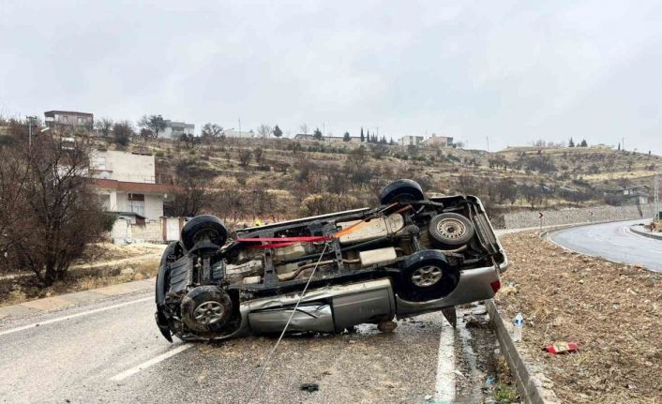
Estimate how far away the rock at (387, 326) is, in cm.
637.1
